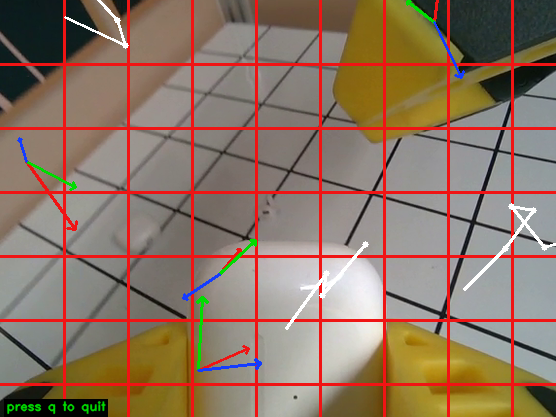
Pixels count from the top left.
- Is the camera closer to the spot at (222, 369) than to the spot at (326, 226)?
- Yep
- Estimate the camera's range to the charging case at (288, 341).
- 74 millimetres
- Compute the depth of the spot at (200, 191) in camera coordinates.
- 461 millimetres
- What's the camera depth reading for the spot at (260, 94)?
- 555 millimetres
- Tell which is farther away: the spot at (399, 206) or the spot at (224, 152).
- The spot at (224, 152)
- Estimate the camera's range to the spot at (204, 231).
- 422 millimetres
